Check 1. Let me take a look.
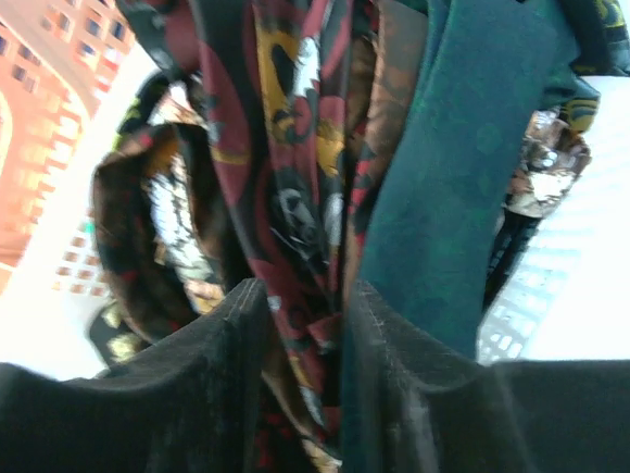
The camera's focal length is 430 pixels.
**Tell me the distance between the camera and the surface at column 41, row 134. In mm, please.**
324

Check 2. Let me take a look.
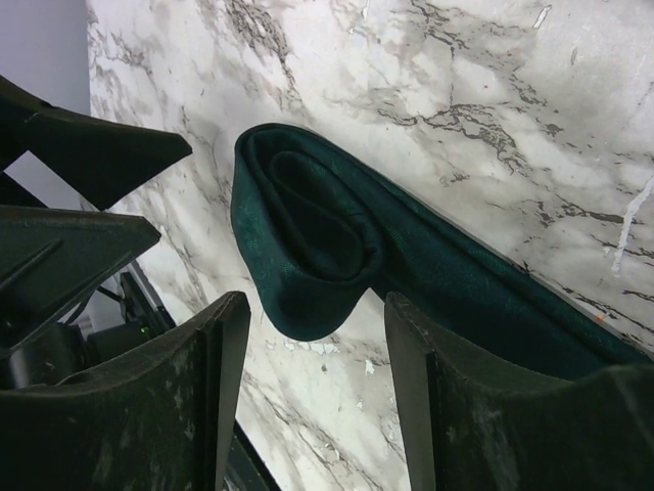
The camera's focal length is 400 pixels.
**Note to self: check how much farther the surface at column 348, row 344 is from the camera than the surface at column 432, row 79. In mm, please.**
67

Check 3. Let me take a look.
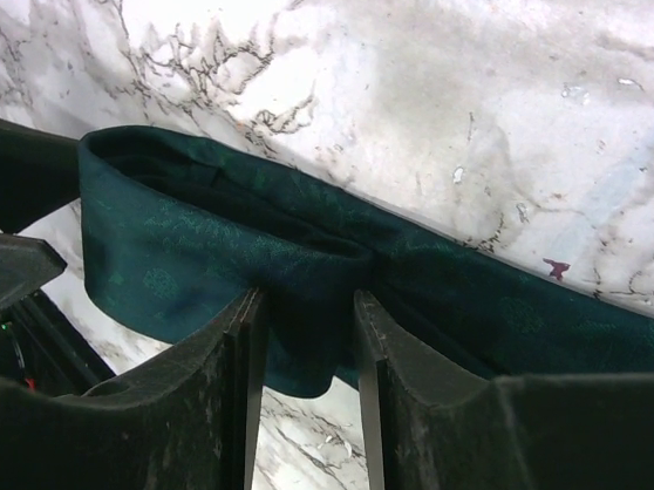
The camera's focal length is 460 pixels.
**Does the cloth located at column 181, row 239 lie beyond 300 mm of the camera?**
no

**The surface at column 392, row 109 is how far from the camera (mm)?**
145

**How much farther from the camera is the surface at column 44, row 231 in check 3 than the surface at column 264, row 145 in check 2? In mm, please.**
118

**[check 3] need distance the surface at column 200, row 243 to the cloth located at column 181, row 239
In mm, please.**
7

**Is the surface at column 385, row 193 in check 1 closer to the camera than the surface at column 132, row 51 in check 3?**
yes

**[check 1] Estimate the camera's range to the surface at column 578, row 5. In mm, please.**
191

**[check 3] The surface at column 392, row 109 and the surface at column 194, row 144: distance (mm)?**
89

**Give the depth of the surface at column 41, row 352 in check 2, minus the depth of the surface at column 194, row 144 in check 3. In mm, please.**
183

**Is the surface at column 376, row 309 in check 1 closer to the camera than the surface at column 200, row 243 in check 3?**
yes

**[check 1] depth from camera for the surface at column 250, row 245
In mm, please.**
179

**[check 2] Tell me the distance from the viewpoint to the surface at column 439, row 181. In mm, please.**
160

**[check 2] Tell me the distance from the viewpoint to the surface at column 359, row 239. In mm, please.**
170

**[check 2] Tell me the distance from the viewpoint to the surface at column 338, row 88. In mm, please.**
189

